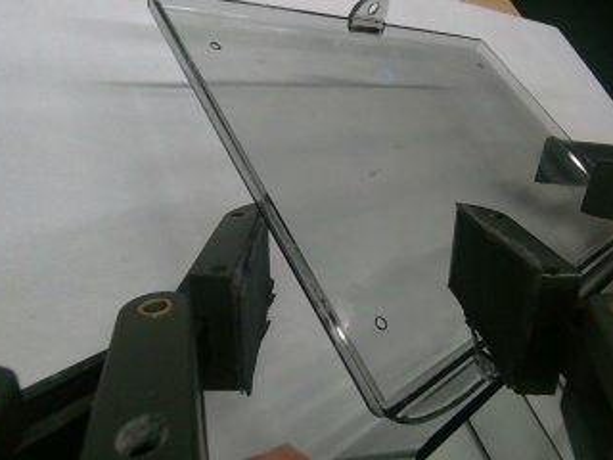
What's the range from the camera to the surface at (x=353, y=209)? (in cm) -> 15.5
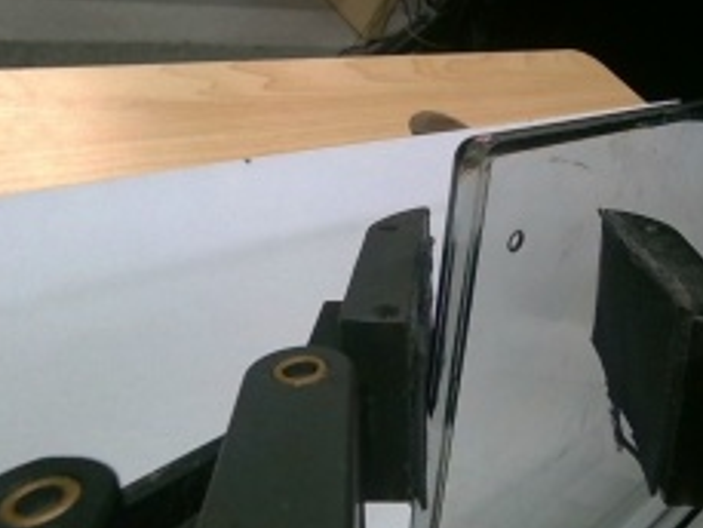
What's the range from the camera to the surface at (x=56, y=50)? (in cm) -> 143.2
